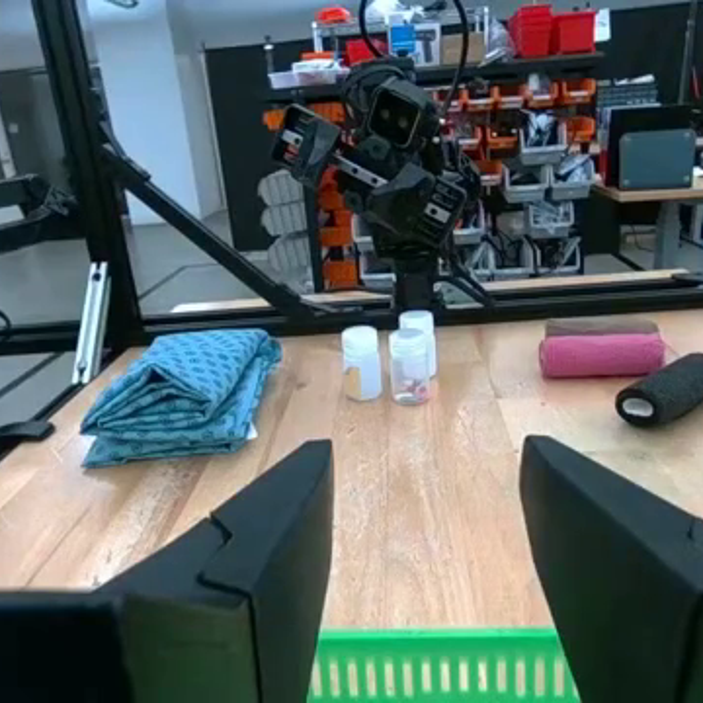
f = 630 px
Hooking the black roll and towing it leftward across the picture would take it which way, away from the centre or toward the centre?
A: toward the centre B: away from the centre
A
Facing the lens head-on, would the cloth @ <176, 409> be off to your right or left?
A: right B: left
A
